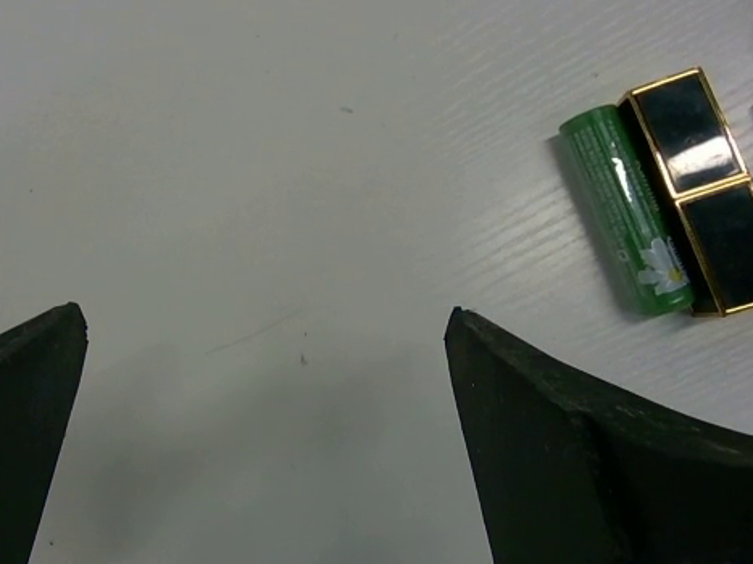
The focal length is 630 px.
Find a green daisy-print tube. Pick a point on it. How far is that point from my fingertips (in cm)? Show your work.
Where the fingertips would meet: at (264, 321), depth ≈ 14.9 cm
Green daisy-print tube: at (615, 181), depth ≈ 19.8 cm
Ahead = object depth - fingertip depth = 19.8 - 14.9 = 4.9 cm
Right of the fingertips ≈ 10.8 cm
Down from the fingertips ≈ -3.8 cm
Total distance = √(ahead² + right² + down²) = √(4.9² + 10.8² + (-3.8)²) = 12.5 cm
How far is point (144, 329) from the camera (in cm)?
24.5
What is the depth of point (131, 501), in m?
0.239
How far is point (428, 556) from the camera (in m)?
0.213
